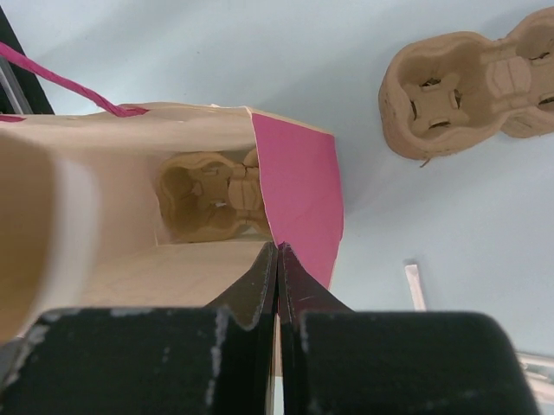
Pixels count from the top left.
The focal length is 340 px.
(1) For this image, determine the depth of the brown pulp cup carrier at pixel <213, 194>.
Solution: 16.0 in
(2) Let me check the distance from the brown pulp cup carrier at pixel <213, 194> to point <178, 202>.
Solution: 1.6 in
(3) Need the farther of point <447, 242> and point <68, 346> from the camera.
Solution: Point <447, 242>
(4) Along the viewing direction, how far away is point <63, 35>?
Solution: 18.1 in
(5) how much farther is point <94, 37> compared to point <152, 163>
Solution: 2.5 in
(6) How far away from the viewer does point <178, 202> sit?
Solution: 15.8 in
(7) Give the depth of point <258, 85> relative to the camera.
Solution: 16.8 in
